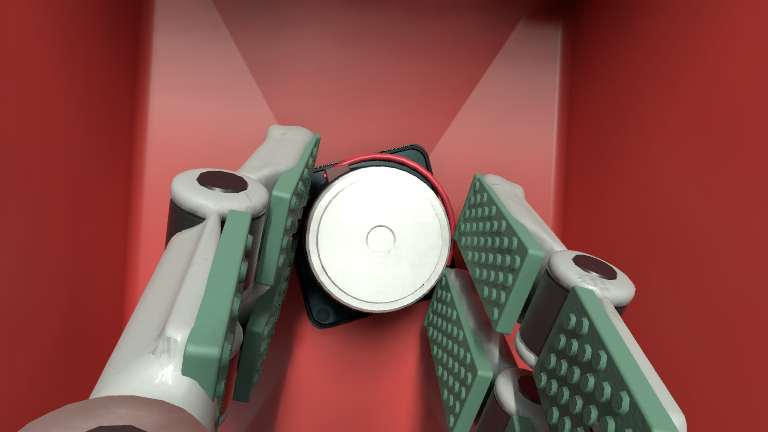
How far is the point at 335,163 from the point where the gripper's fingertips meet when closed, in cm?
4.3

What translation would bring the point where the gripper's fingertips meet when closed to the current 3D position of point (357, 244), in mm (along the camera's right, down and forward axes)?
(-5, -5, 3)

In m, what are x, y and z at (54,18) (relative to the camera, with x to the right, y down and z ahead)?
(-0.070, -0.042, 0.107)

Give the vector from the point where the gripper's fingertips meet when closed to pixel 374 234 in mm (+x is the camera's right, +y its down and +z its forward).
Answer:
(-1, -8, 4)

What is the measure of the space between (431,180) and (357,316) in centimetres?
4.9

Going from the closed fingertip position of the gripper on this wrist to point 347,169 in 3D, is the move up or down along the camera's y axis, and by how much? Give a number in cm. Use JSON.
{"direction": "up", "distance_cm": 2.6}

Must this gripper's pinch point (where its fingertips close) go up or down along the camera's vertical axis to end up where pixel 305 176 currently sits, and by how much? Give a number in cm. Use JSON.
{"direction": "up", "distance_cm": 2.1}

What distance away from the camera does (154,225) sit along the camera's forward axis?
15.6 cm

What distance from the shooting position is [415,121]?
0.167m

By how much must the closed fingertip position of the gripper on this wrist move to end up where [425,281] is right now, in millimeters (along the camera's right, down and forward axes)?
(13, 5, 6)

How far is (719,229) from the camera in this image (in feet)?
0.350

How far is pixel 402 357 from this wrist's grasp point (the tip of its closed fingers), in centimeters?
5.1

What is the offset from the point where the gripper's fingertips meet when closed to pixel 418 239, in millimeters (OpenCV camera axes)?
(11, -6, 5)

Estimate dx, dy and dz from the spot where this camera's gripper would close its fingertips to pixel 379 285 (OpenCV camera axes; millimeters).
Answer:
(1, 6, 4)

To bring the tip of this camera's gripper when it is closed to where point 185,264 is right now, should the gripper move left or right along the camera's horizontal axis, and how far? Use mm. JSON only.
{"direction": "left", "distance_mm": 24}

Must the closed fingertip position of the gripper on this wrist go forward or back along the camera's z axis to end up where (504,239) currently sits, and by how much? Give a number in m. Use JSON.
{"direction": "back", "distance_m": 0.021}

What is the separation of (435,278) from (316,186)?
0.049 m

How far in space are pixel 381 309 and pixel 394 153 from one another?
5.3cm

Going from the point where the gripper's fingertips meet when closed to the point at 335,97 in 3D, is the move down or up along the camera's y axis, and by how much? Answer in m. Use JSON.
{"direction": "up", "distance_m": 0.051}

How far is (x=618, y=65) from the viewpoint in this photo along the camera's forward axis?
5.69 inches
